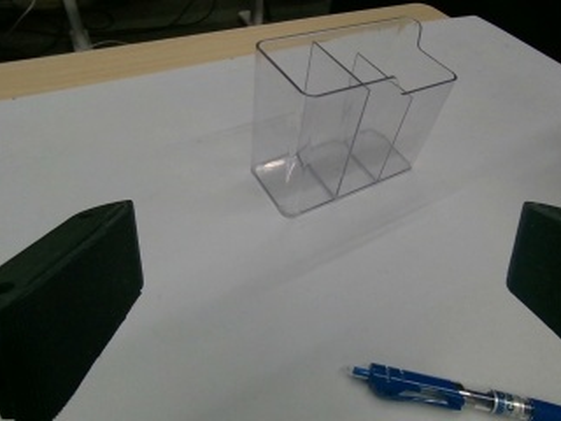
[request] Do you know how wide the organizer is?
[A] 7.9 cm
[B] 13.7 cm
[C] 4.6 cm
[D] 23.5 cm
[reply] B
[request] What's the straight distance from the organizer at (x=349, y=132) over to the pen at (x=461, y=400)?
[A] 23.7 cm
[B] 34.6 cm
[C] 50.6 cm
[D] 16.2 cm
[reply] D
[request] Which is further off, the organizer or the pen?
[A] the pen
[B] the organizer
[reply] B
